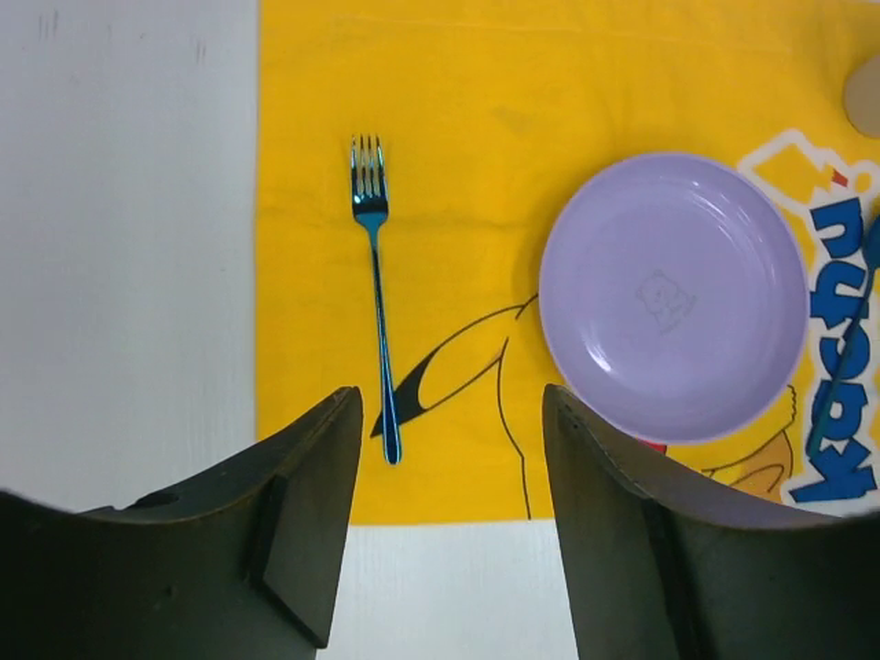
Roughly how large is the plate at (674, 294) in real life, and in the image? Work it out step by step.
Real size ≈ 20.0 cm
Edge pixels: (673, 154), (673, 443)
Size in pixels = 443 − 154 = 289 px
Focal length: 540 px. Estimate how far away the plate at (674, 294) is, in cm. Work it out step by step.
Distance from the camera = focal length × real size / size in pixels = 540 × 20.0 / 289 = 37.4 cm
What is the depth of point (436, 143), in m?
0.365
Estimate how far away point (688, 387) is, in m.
0.379
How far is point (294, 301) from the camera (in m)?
0.348
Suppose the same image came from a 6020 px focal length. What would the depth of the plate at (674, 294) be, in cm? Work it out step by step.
Distance from the camera = focal length × real size / size in pixels = 6020 × 20.0 / 289 = 416.6 cm
